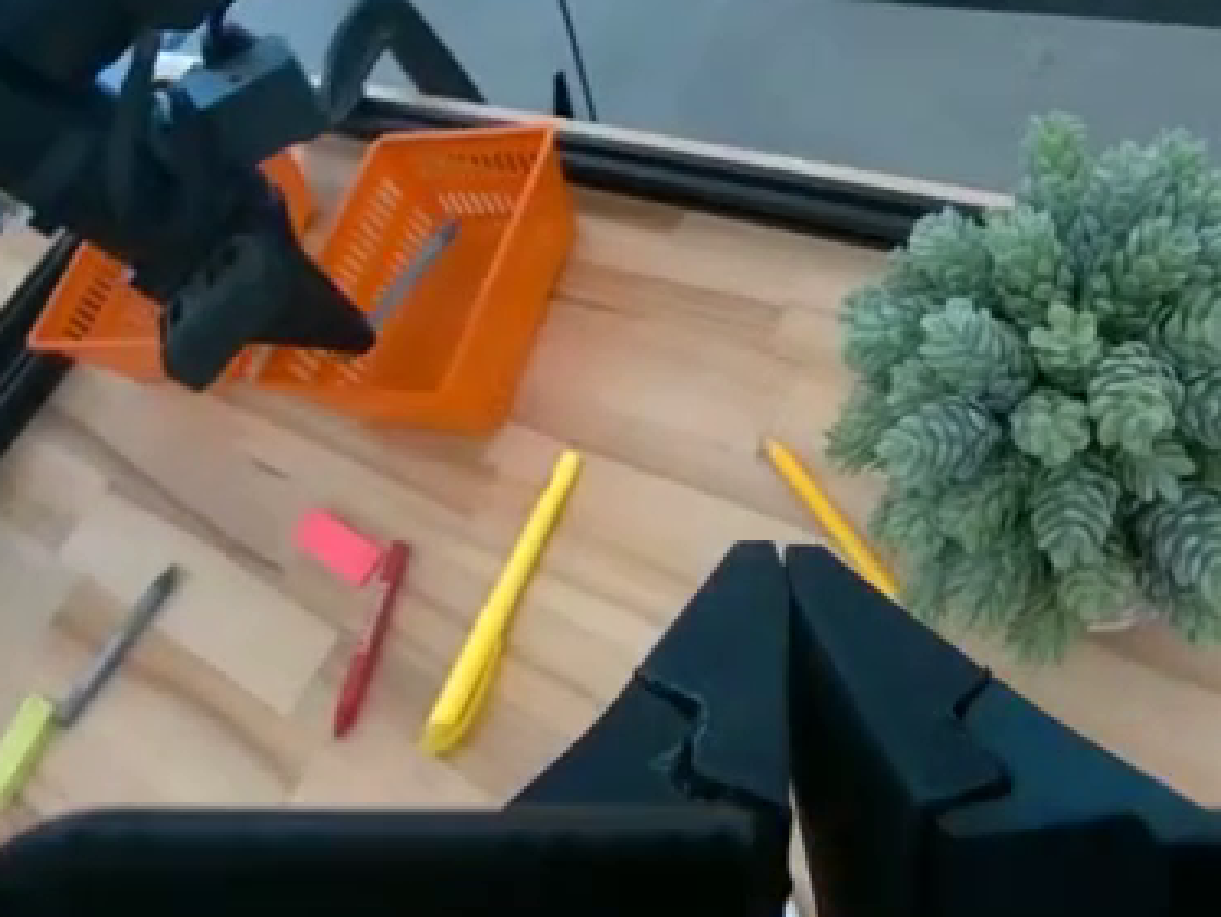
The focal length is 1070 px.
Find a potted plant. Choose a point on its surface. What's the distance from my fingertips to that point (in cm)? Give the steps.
Where the fingertips would meet: at (792, 584), depth: about 10.9 cm
Potted plant: at (1101, 417), depth: about 25.3 cm
Ahead = object depth - fingertip depth = 25.3 - 10.9 = 14.4 cm
Right of the fingertips: about 8.8 cm
Down from the fingertips: about -1.5 cm
Straight-line distance = sqrt(ahead^2 + right^2 + down^2) = sqrt(14.4^2 + 8.8^2 + (-1.5)^2) = 16.9 cm
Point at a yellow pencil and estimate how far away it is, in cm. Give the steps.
Pixel: (453, 712)
Edges: (435, 750), (579, 463)
Span in pixels = sqrt((579 - 435)^2 + (750 - 463)^2) = 321 px
True span: about 13.1 cm
Depth = focal length * true span / span in pixels = 1070 * 13.1 / 321 = 43.7 cm
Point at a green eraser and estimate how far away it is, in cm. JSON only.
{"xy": [18, 751], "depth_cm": 49.9}
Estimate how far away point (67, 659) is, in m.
0.527
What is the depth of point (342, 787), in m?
0.432
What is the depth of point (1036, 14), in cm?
162.2
